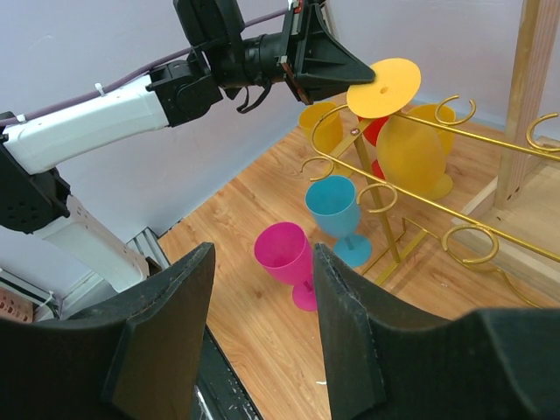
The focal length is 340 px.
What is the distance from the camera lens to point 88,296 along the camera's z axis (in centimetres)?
85.4

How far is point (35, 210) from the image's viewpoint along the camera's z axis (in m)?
0.422

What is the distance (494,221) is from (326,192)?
0.291m

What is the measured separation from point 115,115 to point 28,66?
1.274 ft

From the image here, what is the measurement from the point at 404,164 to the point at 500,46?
416 millimetres

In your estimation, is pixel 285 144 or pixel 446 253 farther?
pixel 285 144

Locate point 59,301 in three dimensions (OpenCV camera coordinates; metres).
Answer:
(-0.563, 0.242, 0.872)

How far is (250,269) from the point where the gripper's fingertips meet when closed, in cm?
58.0

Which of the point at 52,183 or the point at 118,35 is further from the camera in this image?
the point at 118,35

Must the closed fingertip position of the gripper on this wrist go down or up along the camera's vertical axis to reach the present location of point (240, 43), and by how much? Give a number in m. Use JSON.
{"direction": "up", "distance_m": 0.212}

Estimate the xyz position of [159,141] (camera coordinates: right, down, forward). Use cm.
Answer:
(-29.2, -16.5, 84.3)

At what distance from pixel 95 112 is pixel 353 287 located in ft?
1.335

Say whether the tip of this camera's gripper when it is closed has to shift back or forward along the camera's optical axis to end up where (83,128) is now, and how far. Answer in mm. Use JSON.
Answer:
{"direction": "forward", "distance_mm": 255}

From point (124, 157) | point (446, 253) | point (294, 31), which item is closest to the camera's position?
point (294, 31)

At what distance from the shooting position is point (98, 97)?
0.412 metres

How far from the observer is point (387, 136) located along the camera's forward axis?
1.313 ft

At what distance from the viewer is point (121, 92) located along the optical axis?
407mm

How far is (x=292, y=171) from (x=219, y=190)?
264 mm

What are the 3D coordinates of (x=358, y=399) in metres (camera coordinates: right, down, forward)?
(0.017, 0.041, 0.073)

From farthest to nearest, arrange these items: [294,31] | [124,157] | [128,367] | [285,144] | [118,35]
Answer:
1. [285,144]
2. [124,157]
3. [118,35]
4. [294,31]
5. [128,367]

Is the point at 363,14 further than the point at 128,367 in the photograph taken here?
Yes

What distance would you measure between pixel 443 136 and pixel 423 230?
15.5 cm

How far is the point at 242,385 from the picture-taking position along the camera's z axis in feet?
1.866

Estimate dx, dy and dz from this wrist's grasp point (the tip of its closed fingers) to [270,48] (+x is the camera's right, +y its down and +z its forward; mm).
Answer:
(-1, -206, 248)

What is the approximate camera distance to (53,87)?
0.671 m

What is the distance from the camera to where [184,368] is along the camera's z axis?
10.2 centimetres

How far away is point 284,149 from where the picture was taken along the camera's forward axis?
3.040 ft
